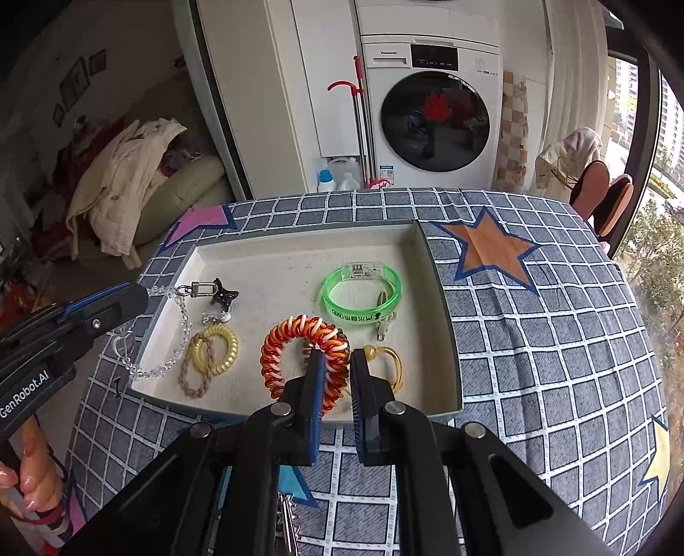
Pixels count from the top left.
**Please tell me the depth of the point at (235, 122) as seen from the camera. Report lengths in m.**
0.814

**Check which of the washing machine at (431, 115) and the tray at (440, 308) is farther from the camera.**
washing machine

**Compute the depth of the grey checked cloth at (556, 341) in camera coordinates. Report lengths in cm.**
19.1

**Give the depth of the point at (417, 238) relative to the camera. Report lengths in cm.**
28.0

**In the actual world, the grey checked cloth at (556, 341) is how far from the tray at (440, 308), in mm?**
139

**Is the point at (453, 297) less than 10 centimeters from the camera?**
Nope

